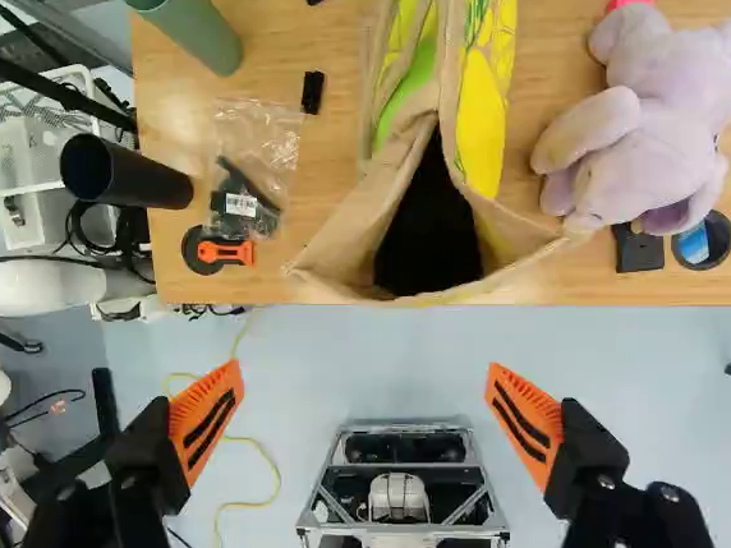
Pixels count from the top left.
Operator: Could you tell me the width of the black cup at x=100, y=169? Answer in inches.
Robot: 3.2 inches
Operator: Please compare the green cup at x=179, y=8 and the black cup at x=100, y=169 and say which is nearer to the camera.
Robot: The green cup
